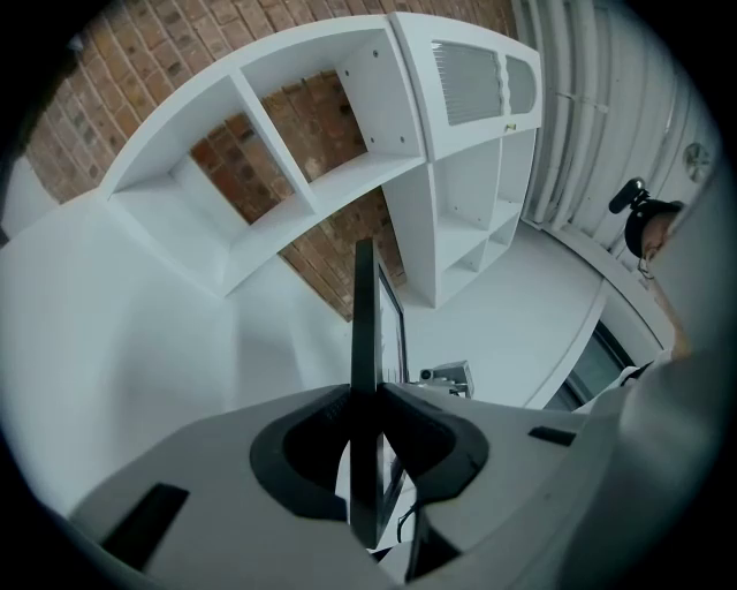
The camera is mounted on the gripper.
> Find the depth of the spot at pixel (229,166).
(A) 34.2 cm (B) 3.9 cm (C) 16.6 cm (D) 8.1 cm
A
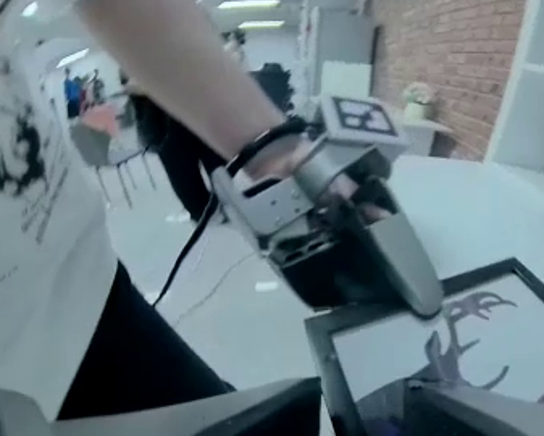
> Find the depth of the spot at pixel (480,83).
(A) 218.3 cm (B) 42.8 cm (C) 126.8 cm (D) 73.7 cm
D
